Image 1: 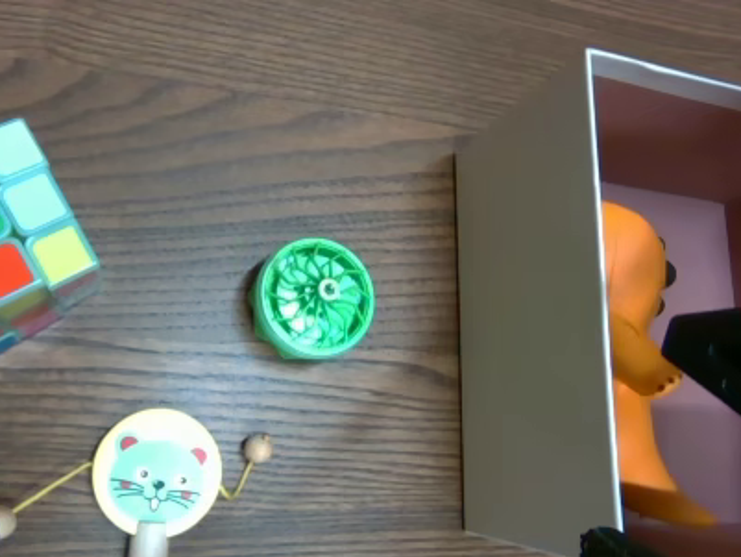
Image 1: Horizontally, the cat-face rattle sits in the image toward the left.
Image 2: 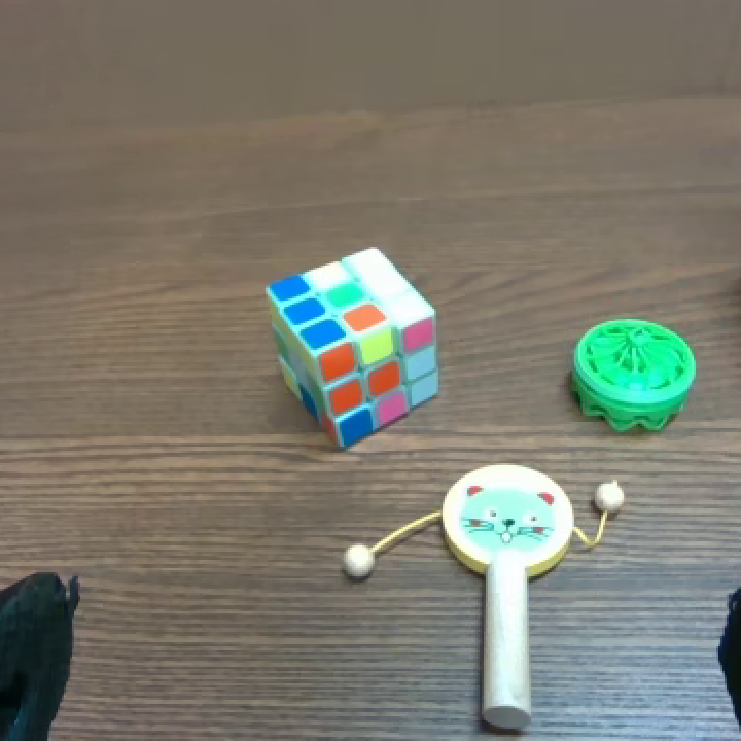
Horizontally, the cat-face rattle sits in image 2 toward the right.
